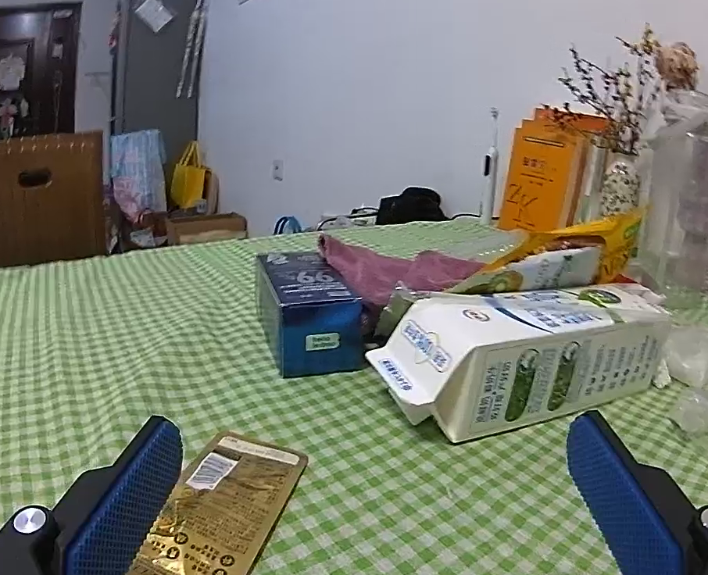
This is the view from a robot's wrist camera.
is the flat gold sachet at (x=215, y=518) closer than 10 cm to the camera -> nope
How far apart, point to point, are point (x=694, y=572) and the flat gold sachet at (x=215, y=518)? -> ~20.8 cm
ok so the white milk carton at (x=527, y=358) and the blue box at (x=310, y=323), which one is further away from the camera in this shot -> the blue box
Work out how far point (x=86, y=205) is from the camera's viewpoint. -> ~108.5 cm
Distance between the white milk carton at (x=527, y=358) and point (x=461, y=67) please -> ~105.0 cm
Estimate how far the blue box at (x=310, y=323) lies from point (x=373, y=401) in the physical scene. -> ~7.2 cm
